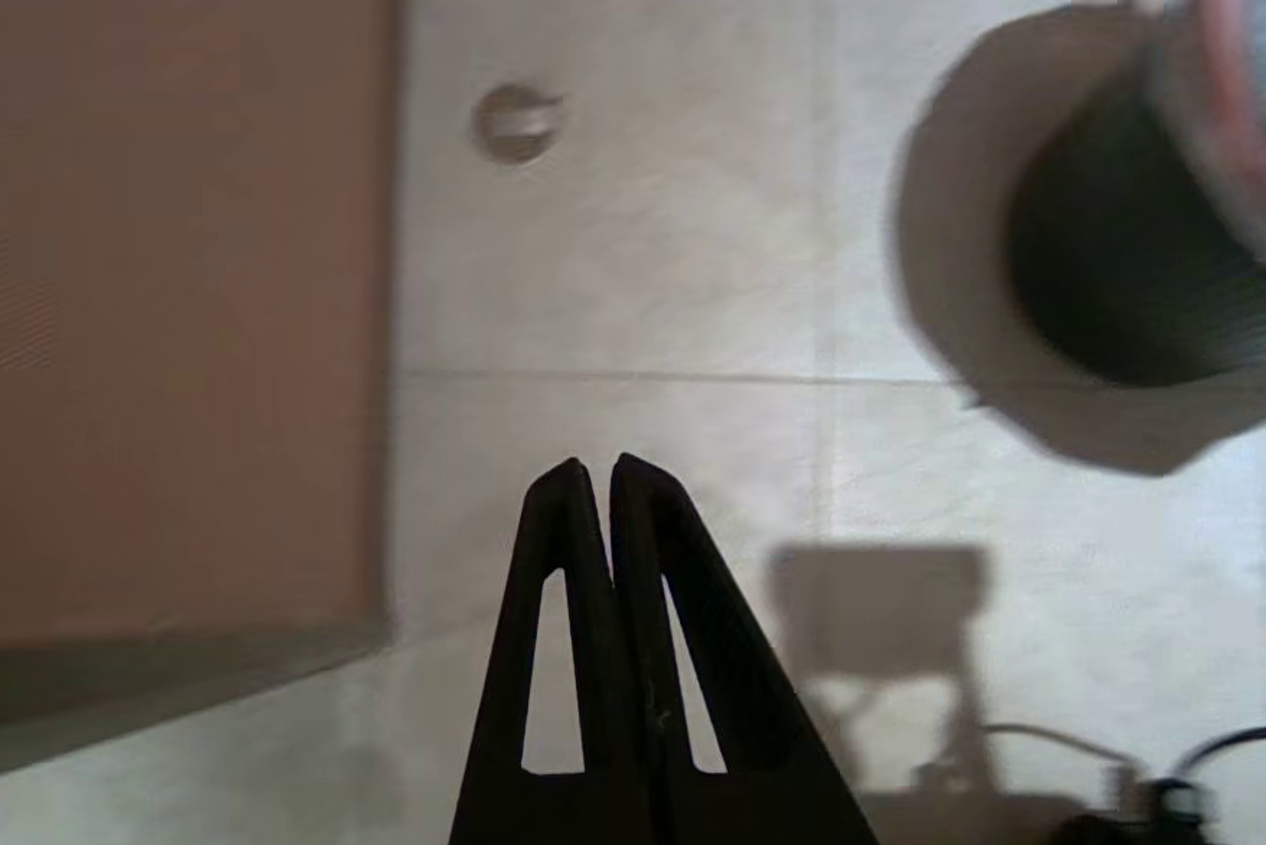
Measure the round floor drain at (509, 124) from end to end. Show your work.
Real size ≈ 6.2 cm
Edges: (474, 124), (559, 124)
Size in pixels = 559 − 474 = 85 px
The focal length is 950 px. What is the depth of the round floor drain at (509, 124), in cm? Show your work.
Depth = focal length × real size ÷ size in pixels = 950 × 6.2 ÷ 85 = 69.3 cm
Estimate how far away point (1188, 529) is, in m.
0.645
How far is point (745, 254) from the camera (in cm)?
67.4
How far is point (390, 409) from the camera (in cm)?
67.2
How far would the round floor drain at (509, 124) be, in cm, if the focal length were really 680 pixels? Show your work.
Depth = focal length × real size ÷ size in pixels = 680 × 6.2 ÷ 85 = 49.6 cm
